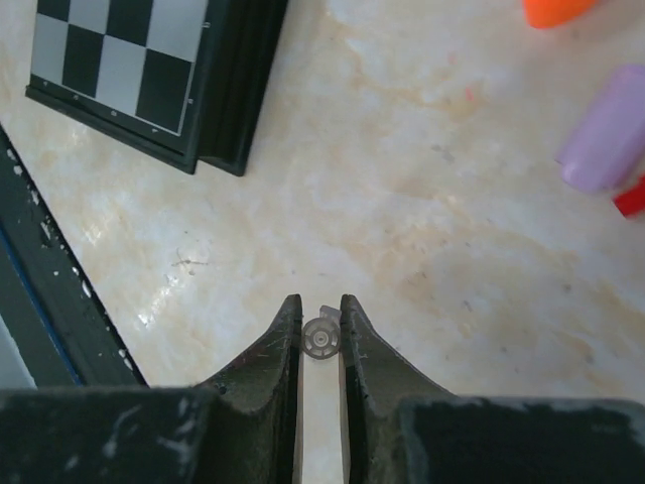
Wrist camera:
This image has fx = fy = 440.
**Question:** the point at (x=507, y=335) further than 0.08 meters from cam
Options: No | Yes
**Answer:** Yes

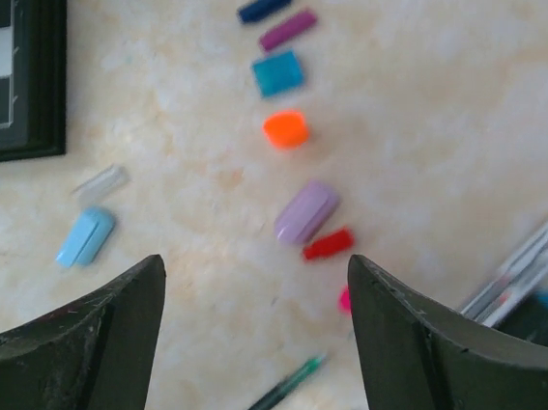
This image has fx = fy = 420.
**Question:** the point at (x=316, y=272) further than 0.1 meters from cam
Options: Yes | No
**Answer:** Yes

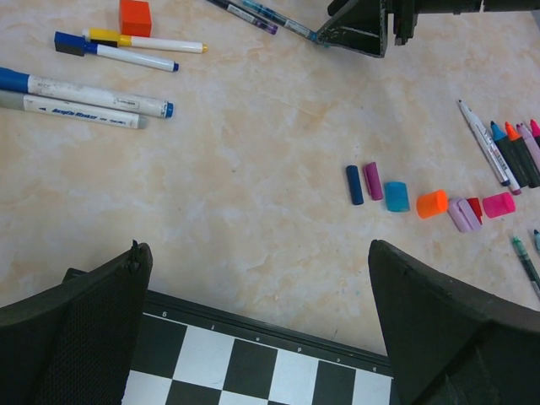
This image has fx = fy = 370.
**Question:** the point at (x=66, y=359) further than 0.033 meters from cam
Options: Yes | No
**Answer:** Yes

